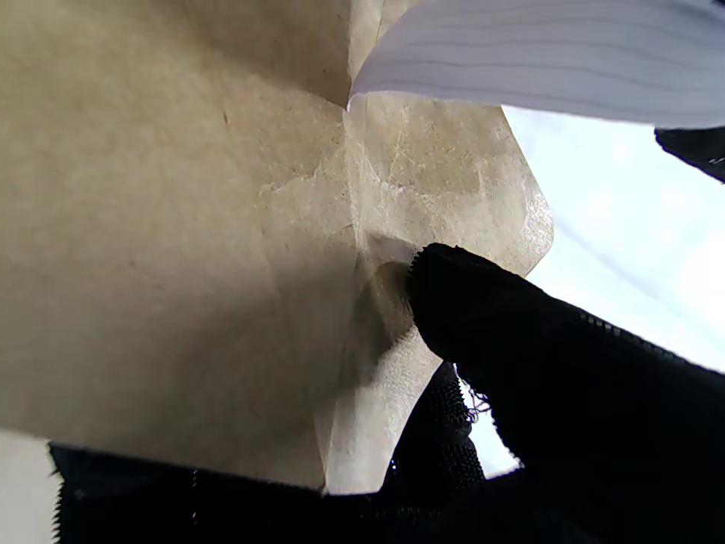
whether point [676, 203] is farther from the viewer than point [340, 280]
Reply YES or NO.
Answer: YES
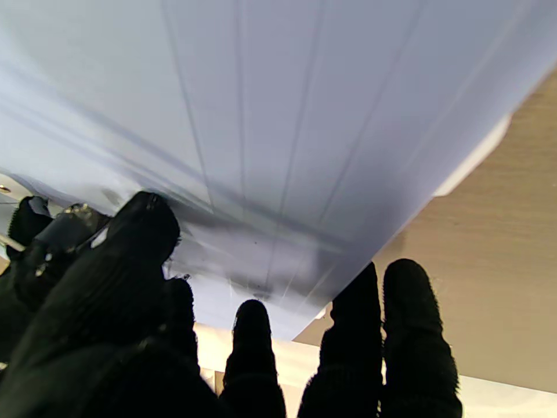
whether point [414, 222] is farther from the viewer than point [92, 126]
Reply YES or NO.
Answer: YES
